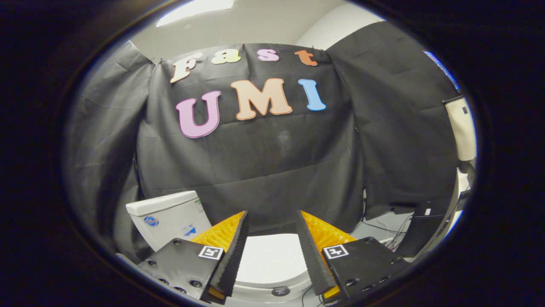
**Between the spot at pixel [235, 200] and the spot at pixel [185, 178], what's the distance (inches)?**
12.9

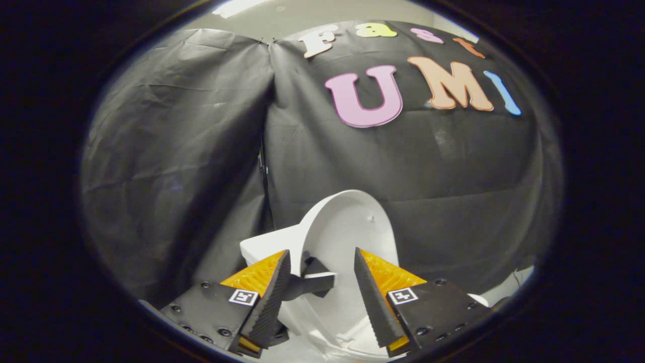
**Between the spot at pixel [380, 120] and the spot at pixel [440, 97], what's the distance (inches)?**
11.0

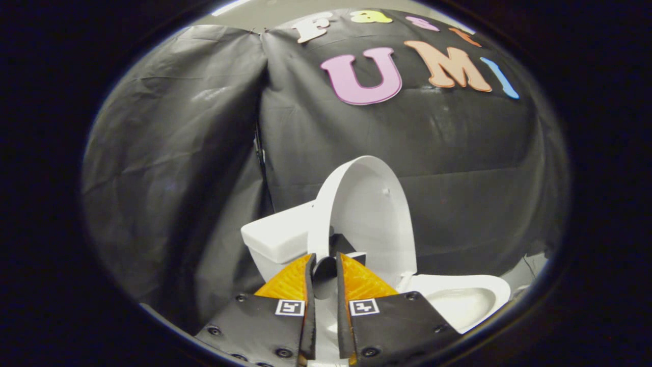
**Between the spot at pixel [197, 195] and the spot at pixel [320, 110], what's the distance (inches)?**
22.2

